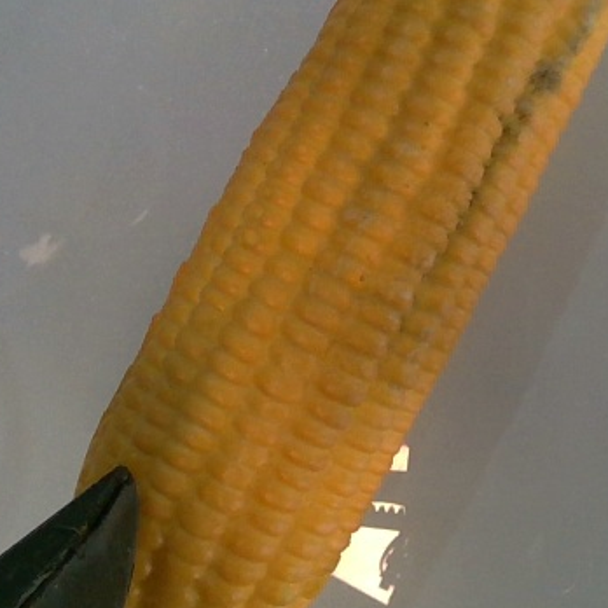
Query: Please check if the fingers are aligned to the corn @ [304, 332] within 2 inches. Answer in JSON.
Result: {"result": true}
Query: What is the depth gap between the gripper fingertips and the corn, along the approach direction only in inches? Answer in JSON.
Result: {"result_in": 0.4}
